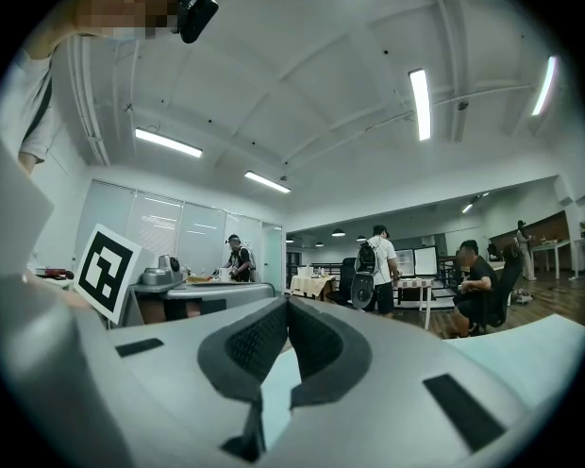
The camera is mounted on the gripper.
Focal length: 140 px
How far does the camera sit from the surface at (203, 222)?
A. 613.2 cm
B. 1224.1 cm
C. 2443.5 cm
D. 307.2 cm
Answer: D. 307.2 cm
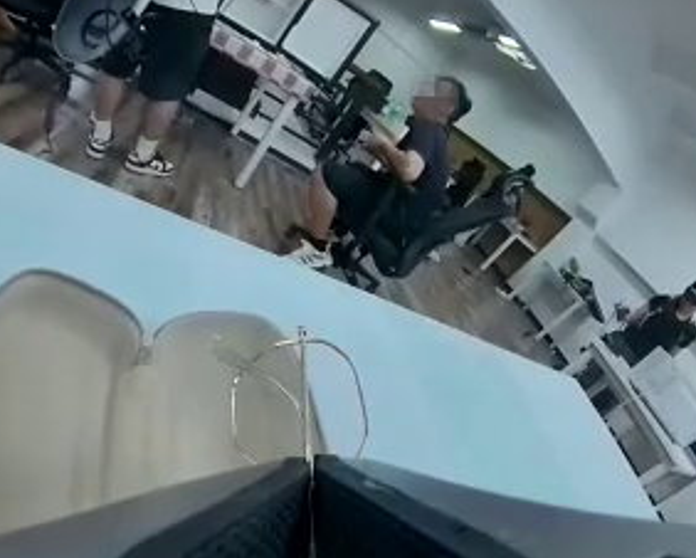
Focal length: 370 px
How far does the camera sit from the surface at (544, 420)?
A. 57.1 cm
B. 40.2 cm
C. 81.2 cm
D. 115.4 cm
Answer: A. 57.1 cm
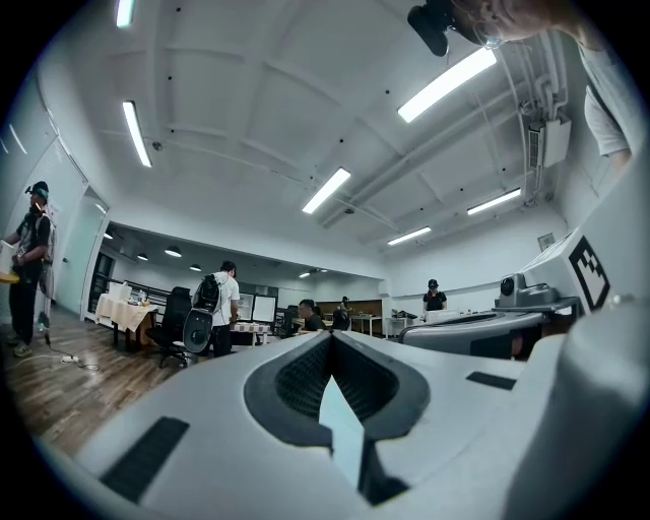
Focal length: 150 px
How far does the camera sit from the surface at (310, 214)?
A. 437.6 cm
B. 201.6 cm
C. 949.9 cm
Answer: A. 437.6 cm
